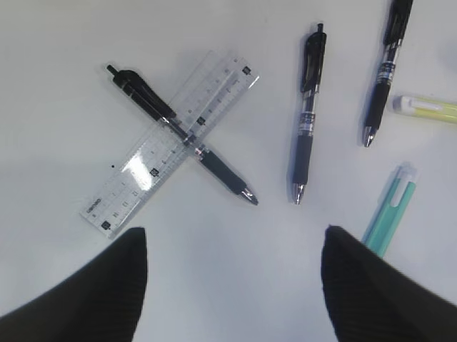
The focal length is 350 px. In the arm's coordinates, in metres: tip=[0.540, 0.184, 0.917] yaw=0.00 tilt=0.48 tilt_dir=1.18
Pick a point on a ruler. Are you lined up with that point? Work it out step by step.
Ruler: pixel (219, 81)
Spot straight below the gripper: (195, 215)
Offset right in the image ≈ 0.017 m
Offset up in the image ≈ 0.102 m
Image right, in the arm's axes = (cos(yaw), sin(yaw)) = (cos(0.00), sin(0.00)) = (1.000, 0.000)
Image up, in the arm's axes = (-sin(yaw), cos(yaw)) = (0.000, 1.000)
Move = offset right · image right + offset up · image up = 0.017 · (1.000, 0.000) + 0.102 · (0.000, 1.000) = (0.017, 0.102) m
New position = tip + move = (0.540, 0.184) + (0.017, 0.102) = (0.557, 0.286) m
Length of the move = √(0.017² + 0.102²) = 0.103 m
Lined up (within 0.02 m)? 0.103 ≥ 0.02, so no
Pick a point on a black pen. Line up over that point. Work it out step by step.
Black pen: pixel (380, 90)
Spot straight below the gripper: (195, 215)
Offset right in the image ≈ 0.150 m
Offset up in the image ≈ 0.101 m
Image right, in the arm's axes = (cos(yaw), sin(yaw)) = (cos(0.00), sin(0.00)) = (1.000, 0.000)
Image up, in the arm's axes = (-sin(yaw), cos(yaw)) = (0.000, 1.000)
Move = offset right · image right + offset up · image up = 0.150 · (1.000, 0.000) + 0.101 · (0.000, 1.000) = (0.150, 0.101) m
New position = tip + move = (0.540, 0.184) + (0.150, 0.101) = (0.690, 0.285) m
Length of the move = √(0.150² + 0.101²) = 0.181 m
Lined up before the move (within 0.02 m)? 0.181 ≥ 0.02, so no
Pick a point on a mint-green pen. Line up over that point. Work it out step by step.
Mint-green pen: pixel (378, 235)
Spot straight below the gripper: (195, 215)
Offset right in the image ≈ 0.146 m
Offset up in the image ≈ -0.016 m
Image right, in the arm's axes = (cos(yaw), sin(yaw)) = (cos(0.00), sin(0.00)) = (1.000, 0.000)
Image up, in the arm's axes = (-sin(yaw), cos(yaw)) = (0.000, 1.000)
Move = offset right · image right + offset up · image up = 0.146 · (1.000, 0.000) + (-0.016) · (0.000, 1.000) = (0.146, -0.016) m
New position = tip + move = (0.540, 0.184) + (0.146, -0.016) = (0.686, 0.168) m
Length of the move = √(0.146² + (-0.016)²) = 0.147 m
Lined up before the move (within 0.02 m)? 0.147 ≥ 0.02, so no
